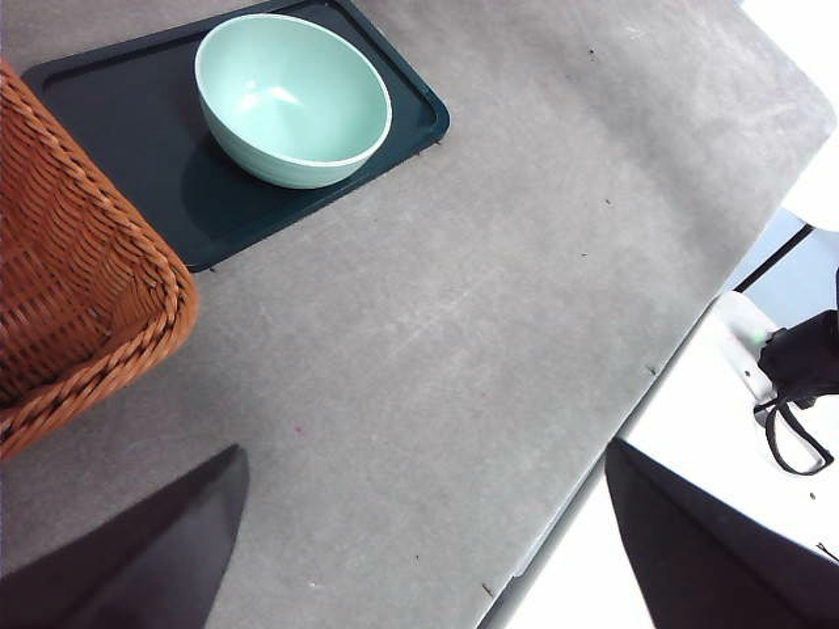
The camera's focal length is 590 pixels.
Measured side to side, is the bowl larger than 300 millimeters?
No.
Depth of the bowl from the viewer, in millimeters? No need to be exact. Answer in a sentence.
That's 428 millimeters.
